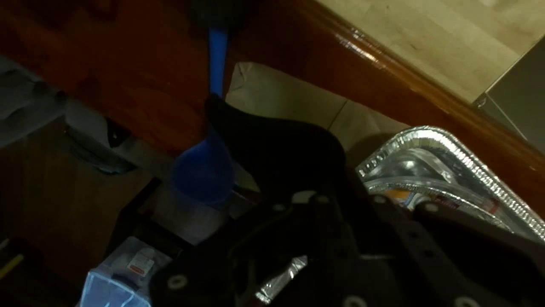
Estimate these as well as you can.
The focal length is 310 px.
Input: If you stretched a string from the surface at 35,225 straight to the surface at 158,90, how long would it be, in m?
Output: approximately 2.780 meters
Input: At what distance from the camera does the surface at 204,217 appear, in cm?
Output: approximately 190.8 centimeters
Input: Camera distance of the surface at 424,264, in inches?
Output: approximately 3.3 inches
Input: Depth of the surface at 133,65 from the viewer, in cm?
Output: approximately 38.6 centimeters
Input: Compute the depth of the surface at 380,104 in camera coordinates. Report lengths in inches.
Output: approximately 13.4 inches
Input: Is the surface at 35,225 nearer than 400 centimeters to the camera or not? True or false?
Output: true
